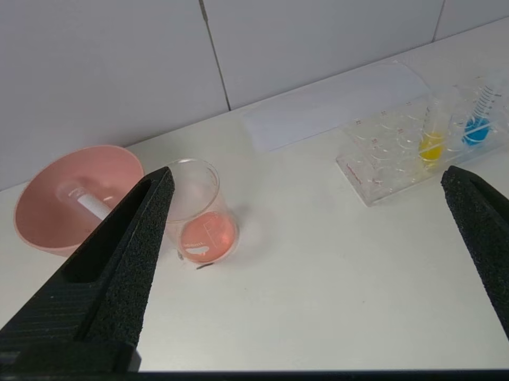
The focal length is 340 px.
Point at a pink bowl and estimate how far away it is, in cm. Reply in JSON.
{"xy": [47, 211], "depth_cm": 42.3}
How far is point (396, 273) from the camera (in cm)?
38.6
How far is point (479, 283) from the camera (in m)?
0.37
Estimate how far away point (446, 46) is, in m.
0.62
